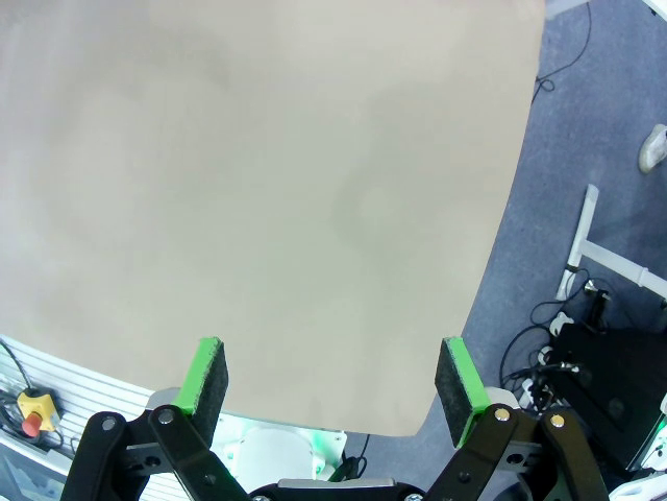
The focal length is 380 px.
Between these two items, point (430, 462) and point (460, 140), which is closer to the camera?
point (460, 140)

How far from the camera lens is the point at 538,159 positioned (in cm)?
129.4

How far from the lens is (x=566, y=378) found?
1305 mm

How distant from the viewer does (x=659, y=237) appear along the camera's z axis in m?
1.417

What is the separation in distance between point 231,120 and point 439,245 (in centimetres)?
26.0

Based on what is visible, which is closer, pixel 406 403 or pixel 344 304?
pixel 344 304

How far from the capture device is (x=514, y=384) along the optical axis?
1.568m

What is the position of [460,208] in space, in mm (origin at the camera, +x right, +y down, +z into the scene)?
(139, -56, 401)

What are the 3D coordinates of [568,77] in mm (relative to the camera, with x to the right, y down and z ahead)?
(946, -730, 1203)

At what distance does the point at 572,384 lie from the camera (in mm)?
1251

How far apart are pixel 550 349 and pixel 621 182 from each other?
823 mm

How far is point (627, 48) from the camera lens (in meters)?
1.153

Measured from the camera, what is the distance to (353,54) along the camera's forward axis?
0.349 metres

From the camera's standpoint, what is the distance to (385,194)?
393 millimetres

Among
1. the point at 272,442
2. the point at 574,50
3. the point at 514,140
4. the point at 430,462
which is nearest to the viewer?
the point at 514,140

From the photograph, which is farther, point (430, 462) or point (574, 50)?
point (430, 462)

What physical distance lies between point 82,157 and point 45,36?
17.9 cm

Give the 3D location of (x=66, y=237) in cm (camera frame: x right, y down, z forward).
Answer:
(-32.8, -2.6, 38.4)

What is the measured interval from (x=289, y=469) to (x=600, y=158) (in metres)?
1.616

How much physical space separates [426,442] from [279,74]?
5.587ft

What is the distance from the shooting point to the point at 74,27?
1.023ft

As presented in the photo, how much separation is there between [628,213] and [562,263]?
45.6 cm

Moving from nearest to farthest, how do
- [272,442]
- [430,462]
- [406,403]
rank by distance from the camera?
[406,403] < [272,442] < [430,462]
